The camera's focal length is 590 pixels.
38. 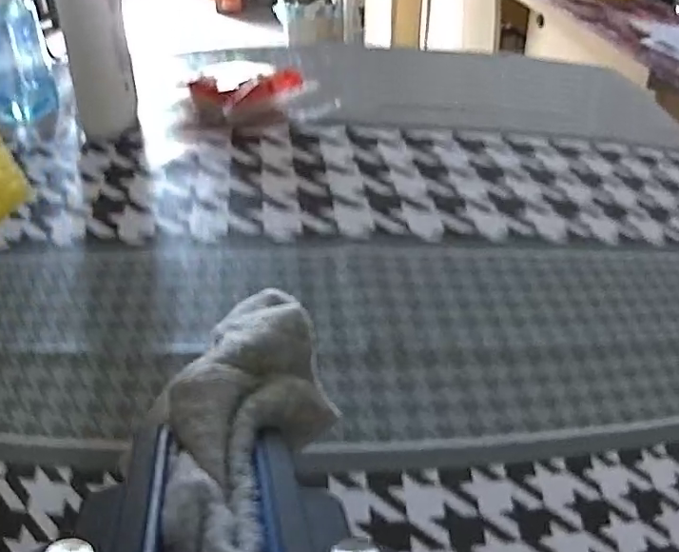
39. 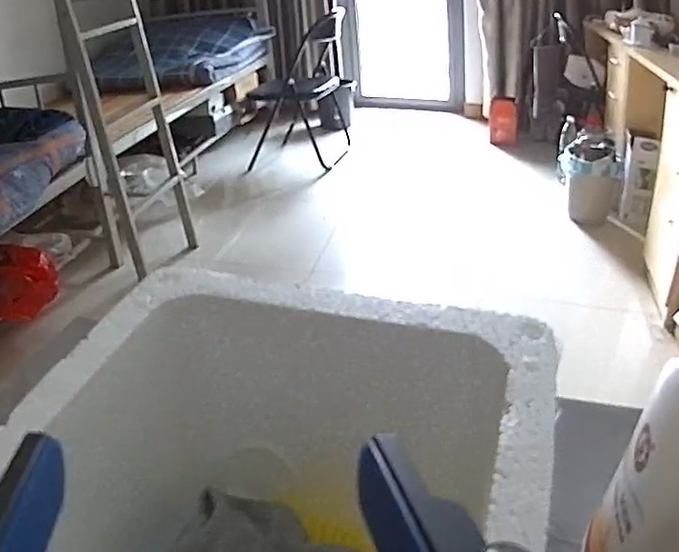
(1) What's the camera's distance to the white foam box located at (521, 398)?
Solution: 0.179 meters.
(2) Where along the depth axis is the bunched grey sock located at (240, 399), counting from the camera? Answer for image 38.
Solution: 0.115 meters.
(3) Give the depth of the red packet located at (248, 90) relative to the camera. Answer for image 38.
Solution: 0.350 meters.
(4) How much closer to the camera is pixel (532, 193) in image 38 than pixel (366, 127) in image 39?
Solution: 3.081 meters.
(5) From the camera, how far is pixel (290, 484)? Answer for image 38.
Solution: 0.094 meters.
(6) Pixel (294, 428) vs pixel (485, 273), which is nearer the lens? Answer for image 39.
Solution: Pixel (294, 428).
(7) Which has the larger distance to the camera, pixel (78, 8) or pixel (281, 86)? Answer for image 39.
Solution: Pixel (281, 86).
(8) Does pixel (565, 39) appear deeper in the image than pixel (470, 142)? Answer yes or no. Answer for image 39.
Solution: No.
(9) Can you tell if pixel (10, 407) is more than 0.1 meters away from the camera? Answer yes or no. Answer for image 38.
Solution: Yes.
